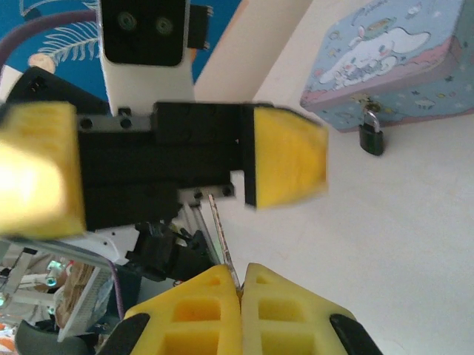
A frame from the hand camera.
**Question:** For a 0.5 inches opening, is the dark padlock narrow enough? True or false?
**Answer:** false

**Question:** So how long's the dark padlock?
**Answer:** 1.9 inches

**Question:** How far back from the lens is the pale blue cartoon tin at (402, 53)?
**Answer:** 10.2 inches

